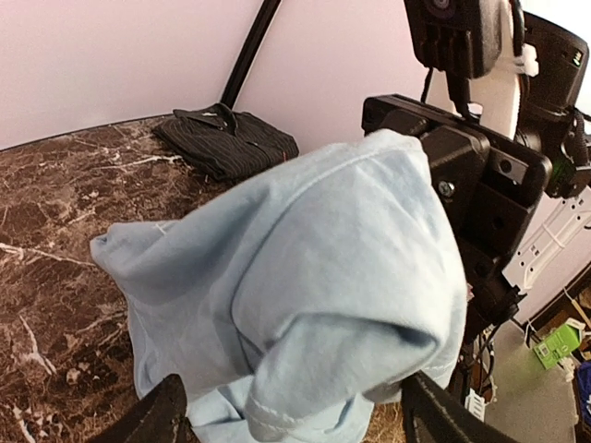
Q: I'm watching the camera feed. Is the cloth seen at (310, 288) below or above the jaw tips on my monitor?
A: above
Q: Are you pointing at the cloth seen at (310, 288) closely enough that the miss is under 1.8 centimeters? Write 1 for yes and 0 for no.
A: 0
